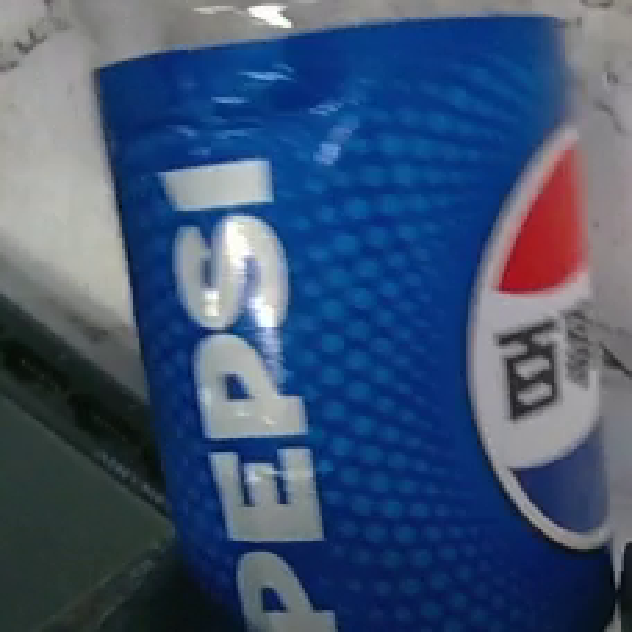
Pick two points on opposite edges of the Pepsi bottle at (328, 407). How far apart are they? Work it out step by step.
True size ≈ 5.1 cm
Edges: (157, 422), (599, 384)
Size in the image = √((599 − 157)² + (422 − 384)²) = 444 px
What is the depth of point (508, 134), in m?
0.113
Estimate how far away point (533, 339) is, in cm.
11.8
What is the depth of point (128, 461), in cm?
16.4
